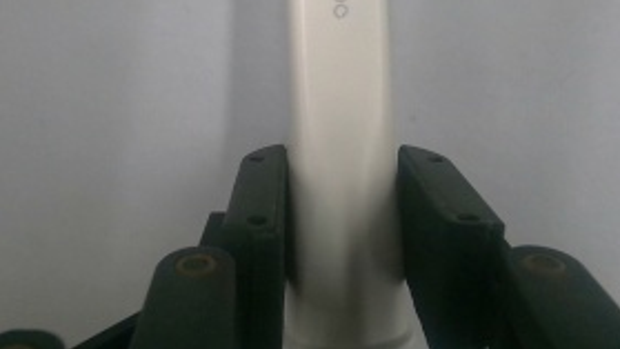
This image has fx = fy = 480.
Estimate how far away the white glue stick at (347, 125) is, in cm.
8.6
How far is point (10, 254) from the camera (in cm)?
11.9
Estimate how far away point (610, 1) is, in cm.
12.3
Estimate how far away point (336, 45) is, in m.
0.09
